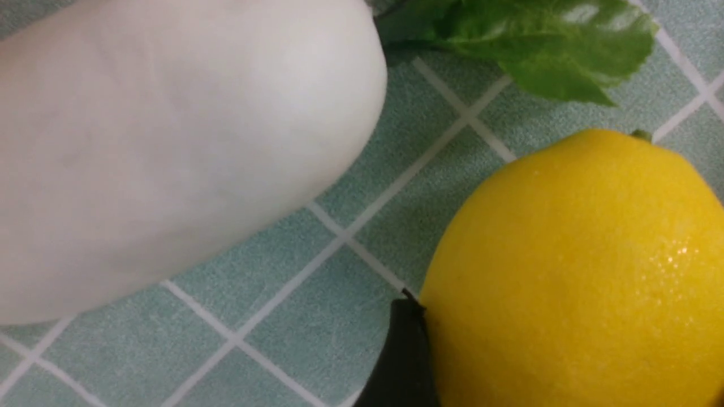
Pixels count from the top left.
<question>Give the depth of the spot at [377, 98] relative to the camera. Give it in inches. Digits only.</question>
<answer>4.0</answer>
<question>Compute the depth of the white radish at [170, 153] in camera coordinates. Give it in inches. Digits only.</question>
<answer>3.5</answer>
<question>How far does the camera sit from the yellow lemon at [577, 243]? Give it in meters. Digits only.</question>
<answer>0.089</answer>
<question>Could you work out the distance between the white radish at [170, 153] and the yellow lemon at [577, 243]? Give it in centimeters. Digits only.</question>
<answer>7.2</answer>
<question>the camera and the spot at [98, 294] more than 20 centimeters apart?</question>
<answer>no</answer>
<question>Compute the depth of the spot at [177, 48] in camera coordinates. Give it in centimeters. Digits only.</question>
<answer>8.5</answer>
